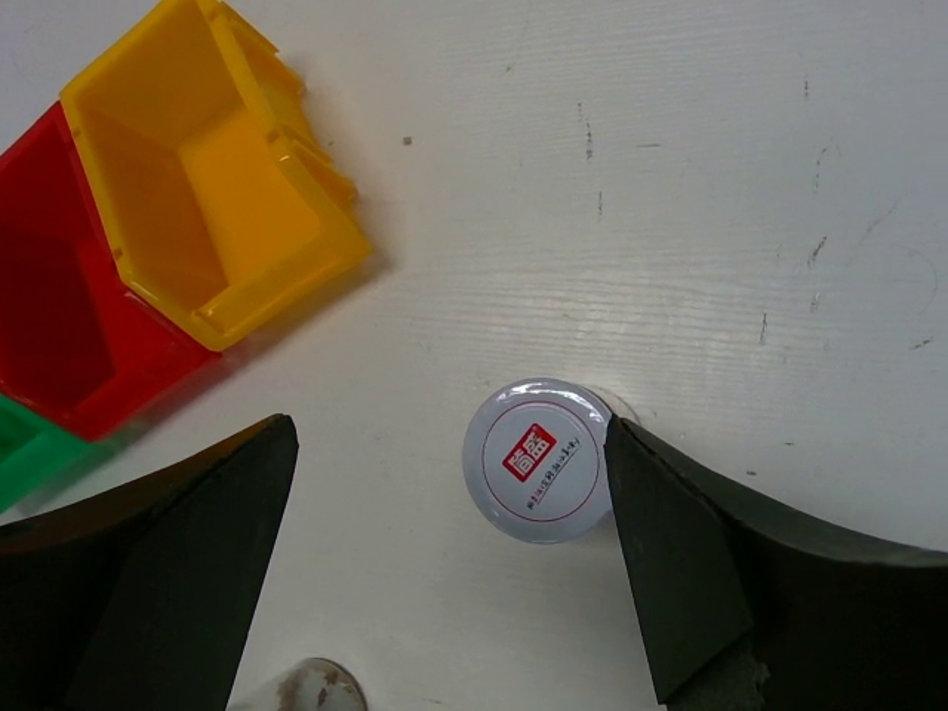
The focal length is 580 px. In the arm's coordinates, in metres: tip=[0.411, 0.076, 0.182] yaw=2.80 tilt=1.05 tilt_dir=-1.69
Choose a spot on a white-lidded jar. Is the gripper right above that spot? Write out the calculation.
White-lidded jar: at (535, 440)
Where the gripper would land: (527, 432)
Gap right in the picture ≈ 0.003 m
Gap up in the picture ≈ -0.003 m
Picture right, in the arm's axes = (cos(yaw), sin(yaw)) = (cos(2.80), sin(2.80)) = (-0.942, 0.335)
Picture up, in the arm's axes = (-sin(yaw), cos(yaw)) = (-0.335, -0.942)
Move = gap right × picture right + gap up × picture up = 0.003 × (-0.942, 0.335) + (-0.003) × (-0.335, -0.942) = (-0.002, 0.004) m
New position = tip + move = (0.411, 0.076) + (-0.002, 0.004) = (0.409, 0.080) m
Distance to move = √((-0.002)² + 0.004²) = 0.004 m
Lined up (within 0.02 m)? 0.004 < 0.02, so yes
